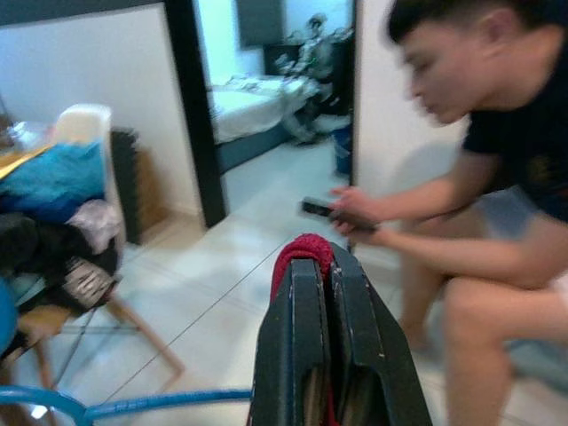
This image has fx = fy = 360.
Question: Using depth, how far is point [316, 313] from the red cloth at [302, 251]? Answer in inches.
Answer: 1.0 inches

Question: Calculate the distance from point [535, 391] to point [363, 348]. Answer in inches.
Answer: 41.5 inches

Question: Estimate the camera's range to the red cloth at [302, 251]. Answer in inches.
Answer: 3.8 inches

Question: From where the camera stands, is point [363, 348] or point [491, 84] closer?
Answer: Point [363, 348]

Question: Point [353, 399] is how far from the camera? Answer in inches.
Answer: 2.5 inches

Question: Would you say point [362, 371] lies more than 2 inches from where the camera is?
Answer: Yes

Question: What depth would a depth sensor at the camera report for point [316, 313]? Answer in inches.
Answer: 2.8 inches

